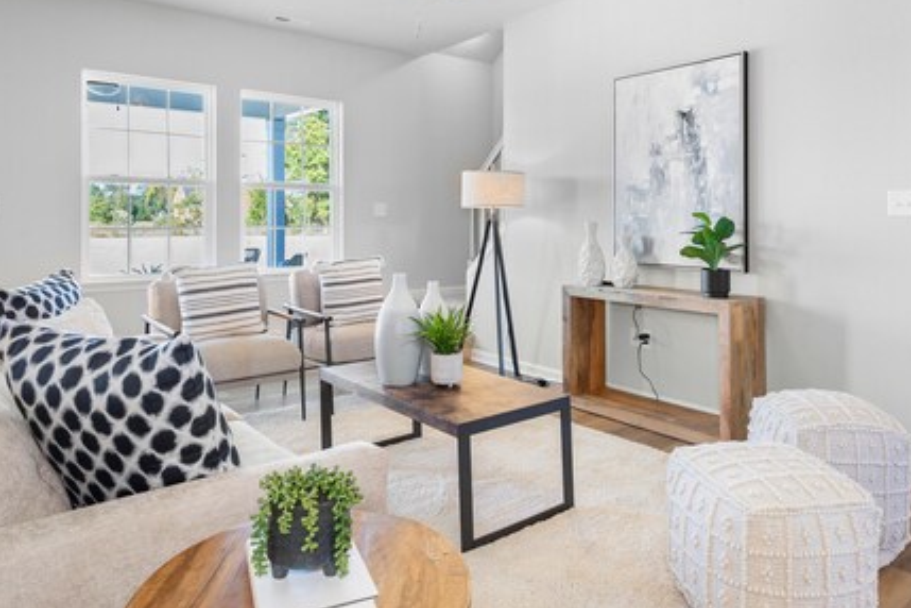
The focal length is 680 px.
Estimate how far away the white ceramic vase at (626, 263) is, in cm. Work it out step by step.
Edge pixels: (626, 238), (620, 287)
True size ≈ 29.6 cm
Size in the image = √((626 - 620)² + (287 - 238)²) = 49 px
Distance = focal length · true size / size in the image = 680 · 29.6 / 49 = 410.8 cm
